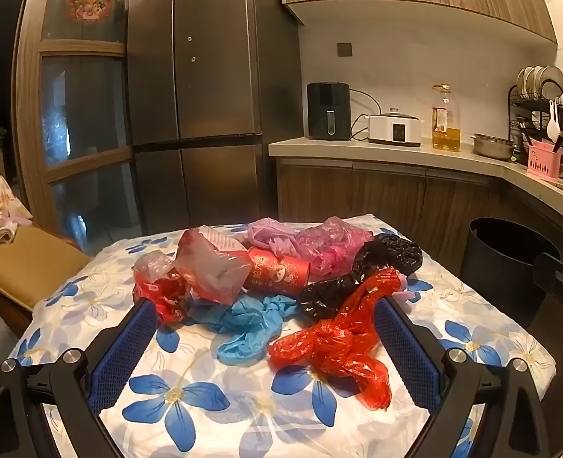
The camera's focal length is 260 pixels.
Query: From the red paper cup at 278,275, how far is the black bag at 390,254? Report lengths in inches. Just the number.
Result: 7.2
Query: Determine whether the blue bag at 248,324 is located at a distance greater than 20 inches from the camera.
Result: No.
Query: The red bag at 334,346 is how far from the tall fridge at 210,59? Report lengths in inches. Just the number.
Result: 40.9
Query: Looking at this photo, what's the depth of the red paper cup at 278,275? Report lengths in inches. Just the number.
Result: 13.2
